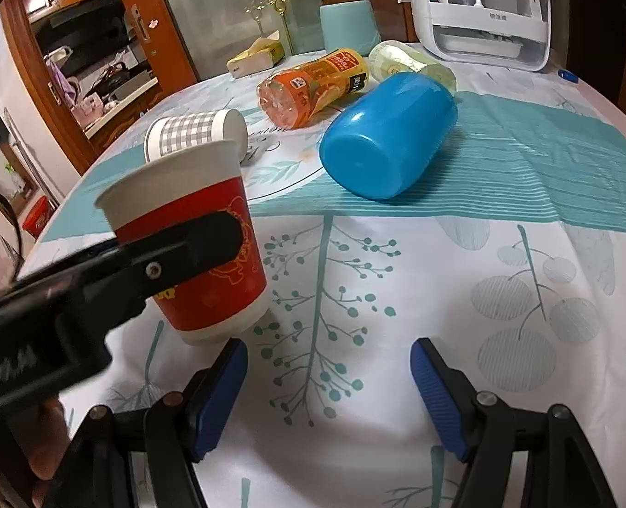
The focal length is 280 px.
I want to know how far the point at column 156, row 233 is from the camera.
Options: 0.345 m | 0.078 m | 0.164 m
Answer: 0.078 m
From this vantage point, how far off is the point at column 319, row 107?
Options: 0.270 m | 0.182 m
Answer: 0.270 m
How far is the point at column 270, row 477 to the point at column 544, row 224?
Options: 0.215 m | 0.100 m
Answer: 0.215 m
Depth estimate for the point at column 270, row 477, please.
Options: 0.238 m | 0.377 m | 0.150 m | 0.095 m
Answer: 0.095 m
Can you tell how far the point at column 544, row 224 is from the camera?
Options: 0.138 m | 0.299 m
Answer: 0.138 m
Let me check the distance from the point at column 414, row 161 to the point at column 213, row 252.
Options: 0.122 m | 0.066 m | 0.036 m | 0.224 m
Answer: 0.122 m
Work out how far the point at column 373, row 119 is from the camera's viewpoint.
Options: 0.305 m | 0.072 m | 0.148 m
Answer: 0.148 m
